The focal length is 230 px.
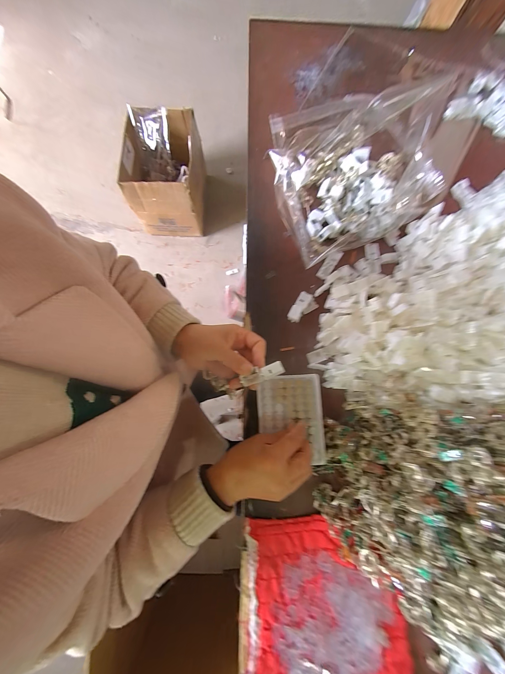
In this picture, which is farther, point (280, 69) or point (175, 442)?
point (280, 69)

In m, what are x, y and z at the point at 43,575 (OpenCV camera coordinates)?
(-0.144, 0.164, 0.161)

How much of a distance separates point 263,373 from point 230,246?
3.348 feet

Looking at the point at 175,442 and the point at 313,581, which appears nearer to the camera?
the point at 313,581

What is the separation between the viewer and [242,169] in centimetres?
124.9

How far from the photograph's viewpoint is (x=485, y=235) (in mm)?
361

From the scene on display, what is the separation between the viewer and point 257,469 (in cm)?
27.3

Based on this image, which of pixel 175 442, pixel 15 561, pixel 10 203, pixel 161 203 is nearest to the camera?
pixel 15 561

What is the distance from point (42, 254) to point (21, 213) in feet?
0.110

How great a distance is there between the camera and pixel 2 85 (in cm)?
135.0

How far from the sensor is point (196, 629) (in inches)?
27.91

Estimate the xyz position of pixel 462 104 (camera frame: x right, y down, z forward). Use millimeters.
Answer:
(434, -480, 484)

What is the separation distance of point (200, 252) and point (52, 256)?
1.038 meters

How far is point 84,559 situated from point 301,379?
0.295 metres

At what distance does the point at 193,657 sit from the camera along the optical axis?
643 mm

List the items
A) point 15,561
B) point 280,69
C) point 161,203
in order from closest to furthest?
1. point 15,561
2. point 280,69
3. point 161,203

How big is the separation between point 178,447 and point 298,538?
0.240 meters

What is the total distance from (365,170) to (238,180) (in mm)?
1082

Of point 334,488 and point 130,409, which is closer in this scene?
point 130,409

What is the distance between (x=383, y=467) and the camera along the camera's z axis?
315mm

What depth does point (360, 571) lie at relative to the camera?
0.327 metres

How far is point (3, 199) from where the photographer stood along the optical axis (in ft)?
0.619

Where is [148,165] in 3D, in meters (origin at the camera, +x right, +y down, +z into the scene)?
(-0.477, -0.783, 1.069)
